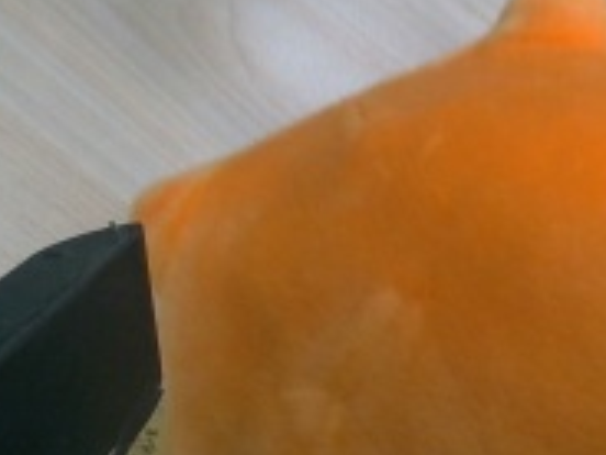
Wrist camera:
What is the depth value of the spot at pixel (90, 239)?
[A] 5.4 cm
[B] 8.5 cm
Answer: B
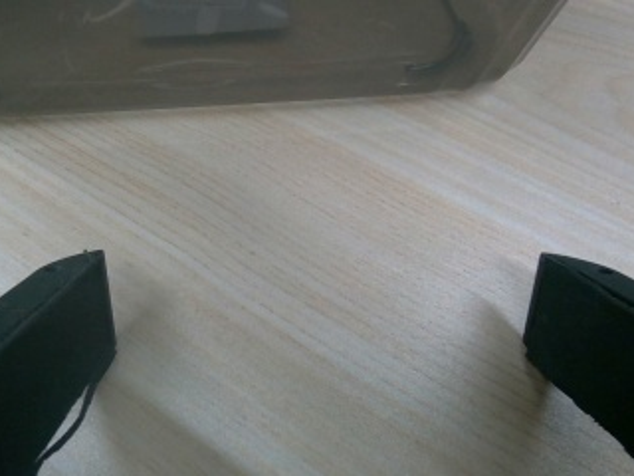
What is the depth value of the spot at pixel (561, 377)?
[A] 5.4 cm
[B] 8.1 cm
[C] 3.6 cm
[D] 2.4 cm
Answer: B
